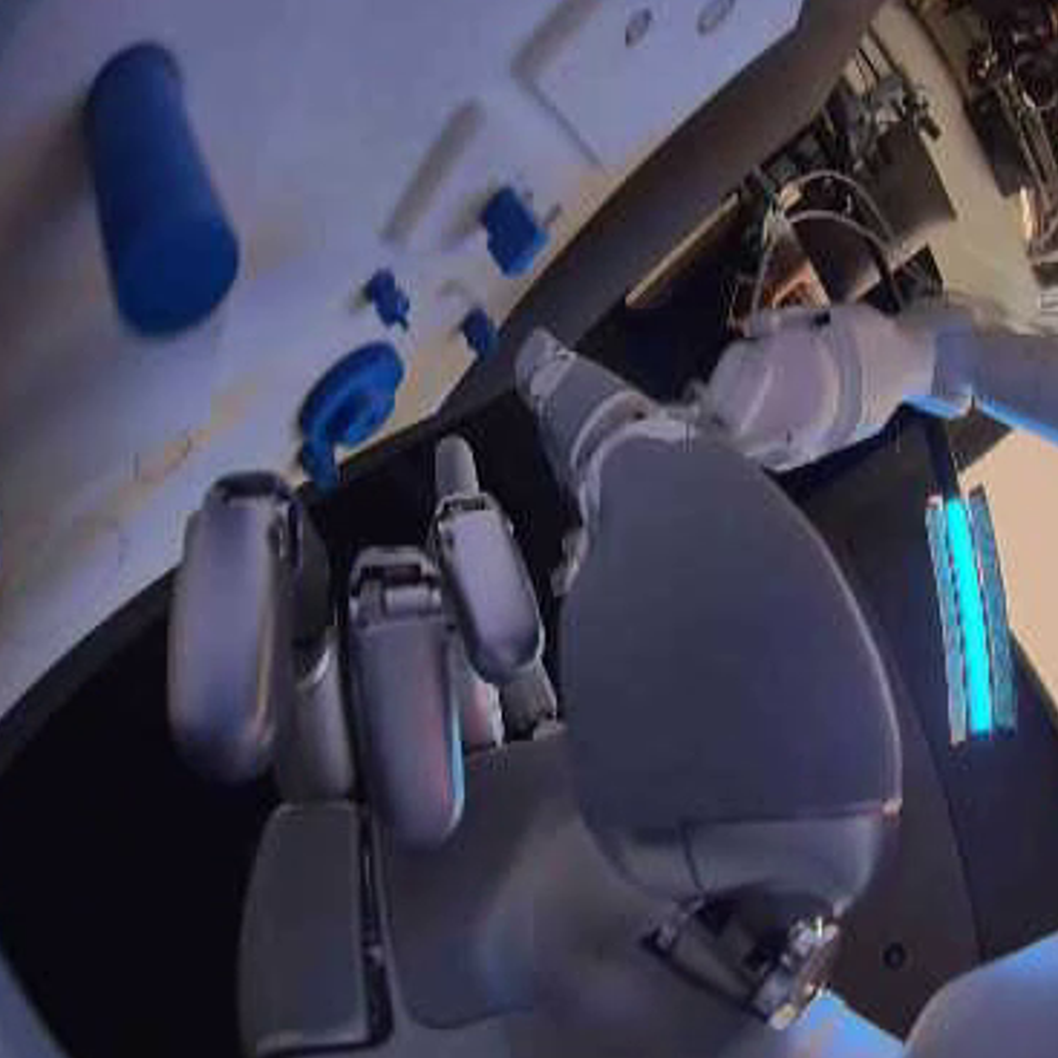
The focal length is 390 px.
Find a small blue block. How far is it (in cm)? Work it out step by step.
Pixel: (514, 234)
Opposite edges: (488, 249), (531, 215)
Span in the image = √((531 - 488)² + (249 - 215)²) = 55 px
Physical span ≈ 2.1 cm
Depth = focal length · physical span / span in the image = 390 · 2.1 / 55 = 14.9 cm
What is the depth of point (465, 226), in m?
0.144
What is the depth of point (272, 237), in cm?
8.0
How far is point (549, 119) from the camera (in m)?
0.127
